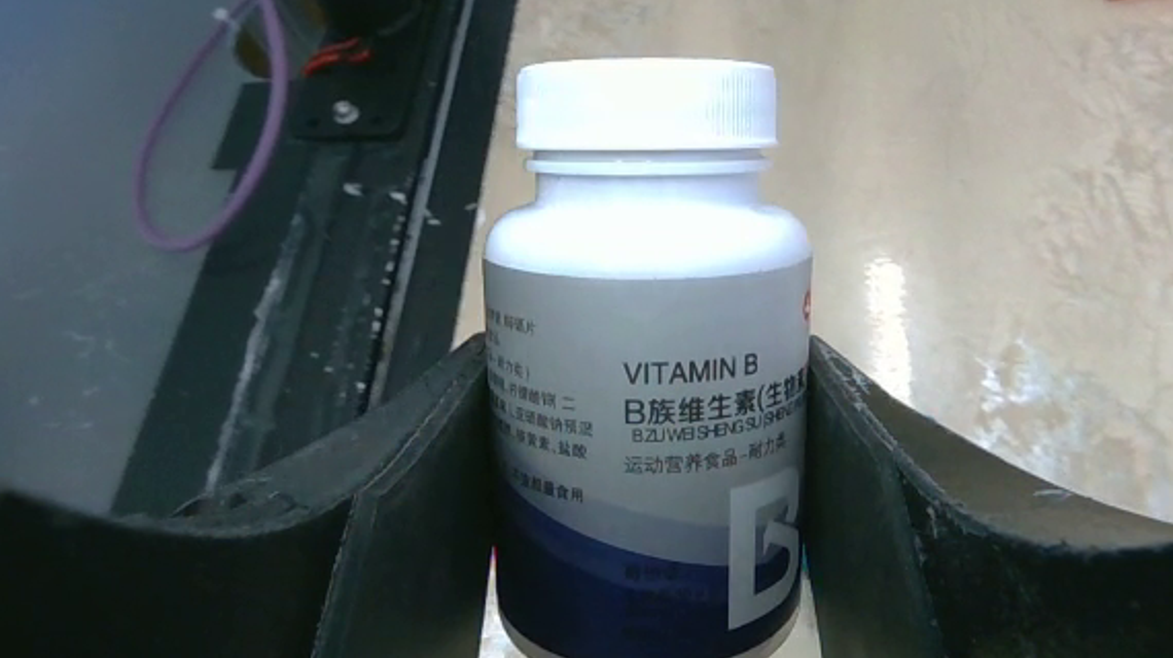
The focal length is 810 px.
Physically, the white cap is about 1.4 inches in length.
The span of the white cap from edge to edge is 0.4 inches.
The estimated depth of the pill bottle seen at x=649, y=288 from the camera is 4.0 inches.
